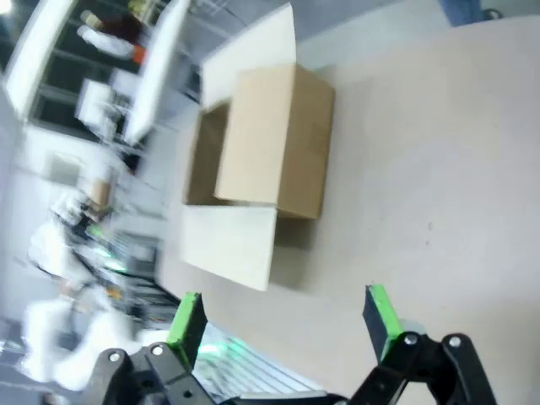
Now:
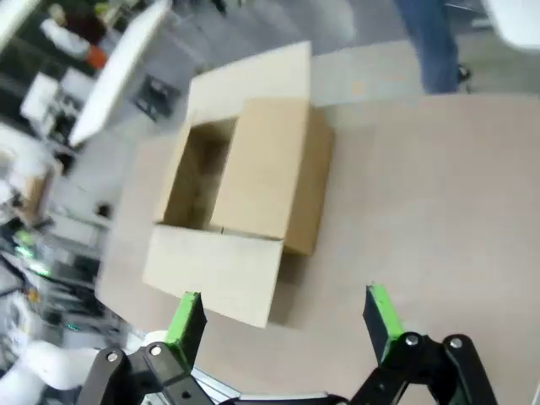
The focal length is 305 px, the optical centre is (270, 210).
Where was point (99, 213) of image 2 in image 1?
hidden
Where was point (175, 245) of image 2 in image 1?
[200, 221]
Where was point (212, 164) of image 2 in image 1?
hidden
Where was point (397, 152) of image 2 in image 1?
[393, 101]
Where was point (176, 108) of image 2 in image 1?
hidden
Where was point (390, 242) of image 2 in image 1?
[390, 197]
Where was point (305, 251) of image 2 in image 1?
[309, 215]
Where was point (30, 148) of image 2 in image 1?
[98, 156]
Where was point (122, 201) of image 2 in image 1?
[173, 190]
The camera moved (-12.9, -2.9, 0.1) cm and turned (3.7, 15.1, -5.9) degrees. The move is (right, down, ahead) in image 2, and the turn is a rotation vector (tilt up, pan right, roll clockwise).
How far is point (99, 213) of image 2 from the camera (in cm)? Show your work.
Match in image 1: hidden, so can't triangulate
Depth ≈ 272.8 cm
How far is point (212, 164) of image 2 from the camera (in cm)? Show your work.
Match in image 1: hidden, so can't triangulate
Depth ≈ 74.1 cm
